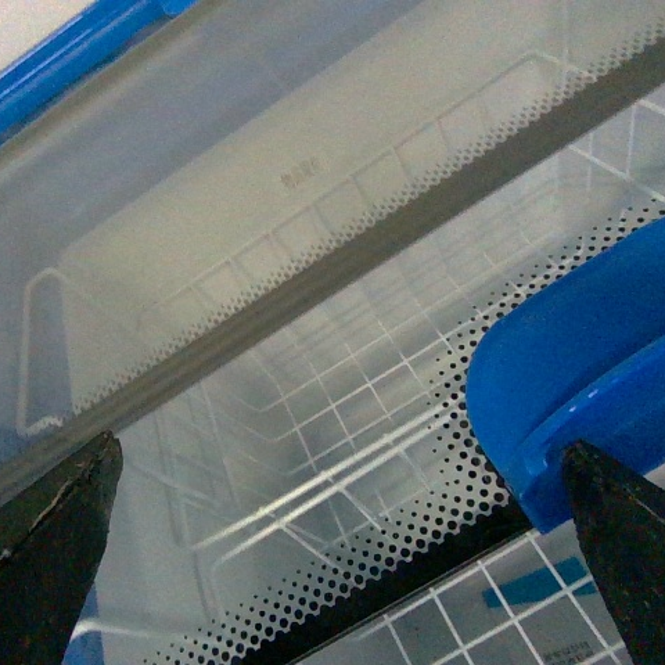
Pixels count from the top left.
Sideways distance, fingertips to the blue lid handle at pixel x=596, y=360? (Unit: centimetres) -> Just about 4.7 centimetres right.
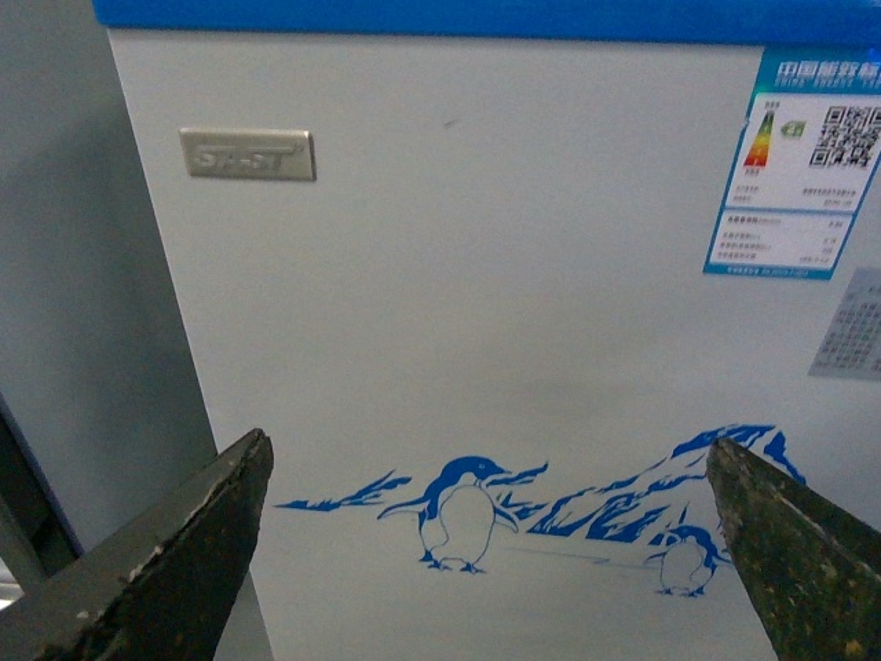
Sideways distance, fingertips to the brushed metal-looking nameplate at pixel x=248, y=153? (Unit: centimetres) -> Just about 10.8 centimetres left.
